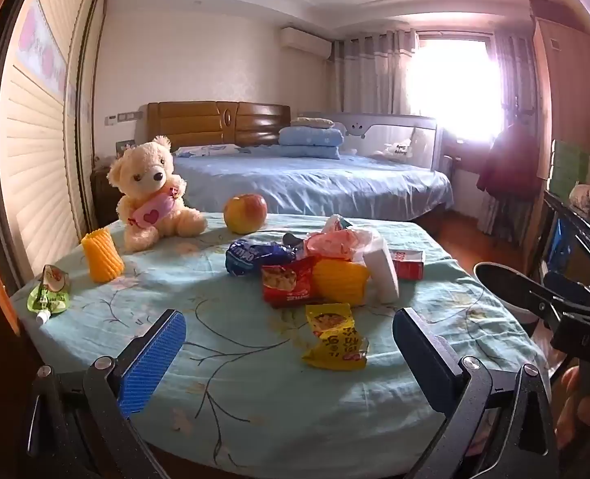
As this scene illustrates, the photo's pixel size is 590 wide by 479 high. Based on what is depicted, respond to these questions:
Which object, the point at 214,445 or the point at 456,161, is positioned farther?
the point at 456,161

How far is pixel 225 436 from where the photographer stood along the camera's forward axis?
5.88 inches

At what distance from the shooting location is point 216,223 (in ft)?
1.878

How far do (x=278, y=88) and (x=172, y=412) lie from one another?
3.362m

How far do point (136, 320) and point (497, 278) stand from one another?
0.721m

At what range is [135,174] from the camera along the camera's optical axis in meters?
0.384

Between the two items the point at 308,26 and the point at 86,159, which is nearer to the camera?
the point at 86,159

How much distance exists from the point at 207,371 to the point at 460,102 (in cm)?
311.7

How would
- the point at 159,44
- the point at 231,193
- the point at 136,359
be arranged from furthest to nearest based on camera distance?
the point at 159,44 > the point at 231,193 > the point at 136,359

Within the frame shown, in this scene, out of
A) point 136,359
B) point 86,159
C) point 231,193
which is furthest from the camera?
point 86,159

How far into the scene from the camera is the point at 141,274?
1.135ft

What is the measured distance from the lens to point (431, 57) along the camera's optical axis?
6.773ft

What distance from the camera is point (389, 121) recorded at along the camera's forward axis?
203.6 cm

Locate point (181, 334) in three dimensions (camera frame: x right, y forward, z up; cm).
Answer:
(-5.1, 10.0, -4.3)

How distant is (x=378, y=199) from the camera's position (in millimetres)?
999

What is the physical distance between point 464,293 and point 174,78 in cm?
284.9

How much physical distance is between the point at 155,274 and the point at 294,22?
11.412 feet

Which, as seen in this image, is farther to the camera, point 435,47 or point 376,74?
point 376,74

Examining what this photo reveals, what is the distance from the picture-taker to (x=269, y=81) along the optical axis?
8.804ft

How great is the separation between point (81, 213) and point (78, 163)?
0.351 m

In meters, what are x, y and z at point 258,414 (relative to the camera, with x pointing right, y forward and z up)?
(-0.030, 0.173, -0.148)

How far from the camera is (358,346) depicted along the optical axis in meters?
0.209

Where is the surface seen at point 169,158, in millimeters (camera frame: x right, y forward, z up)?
(-253, 446, 165)
